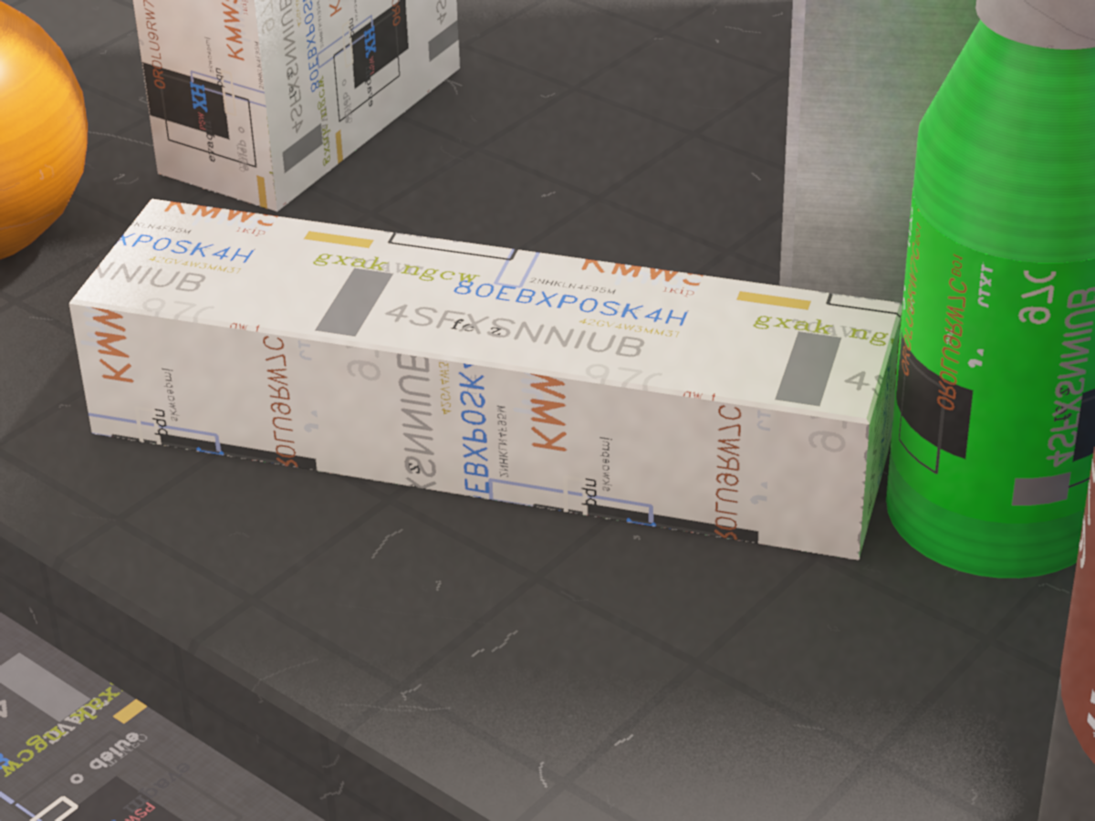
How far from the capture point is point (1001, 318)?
0.45m

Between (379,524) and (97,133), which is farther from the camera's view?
(97,133)

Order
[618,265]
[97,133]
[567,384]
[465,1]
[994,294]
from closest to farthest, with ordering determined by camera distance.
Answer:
1. [994,294]
2. [567,384]
3. [618,265]
4. [97,133]
5. [465,1]

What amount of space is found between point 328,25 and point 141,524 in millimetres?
161

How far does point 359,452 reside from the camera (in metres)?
0.51

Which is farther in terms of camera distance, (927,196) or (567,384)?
(567,384)

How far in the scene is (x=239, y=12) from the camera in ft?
1.89

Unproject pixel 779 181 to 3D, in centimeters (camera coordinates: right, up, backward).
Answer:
(6.2, 6.1, -61.5)

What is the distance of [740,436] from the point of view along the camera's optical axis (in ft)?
1.57

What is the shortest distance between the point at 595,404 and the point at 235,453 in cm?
9.0

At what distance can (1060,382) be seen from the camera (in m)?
0.46

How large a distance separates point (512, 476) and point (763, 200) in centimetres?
14.1

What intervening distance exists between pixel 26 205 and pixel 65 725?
1090 mm

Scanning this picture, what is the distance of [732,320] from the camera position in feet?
1.63

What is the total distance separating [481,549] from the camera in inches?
19.56

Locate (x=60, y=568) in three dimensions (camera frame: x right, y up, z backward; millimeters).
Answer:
(-105, -34, -497)

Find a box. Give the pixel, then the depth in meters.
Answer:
(495,373), 0.488 meters

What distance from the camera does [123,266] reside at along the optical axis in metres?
0.52
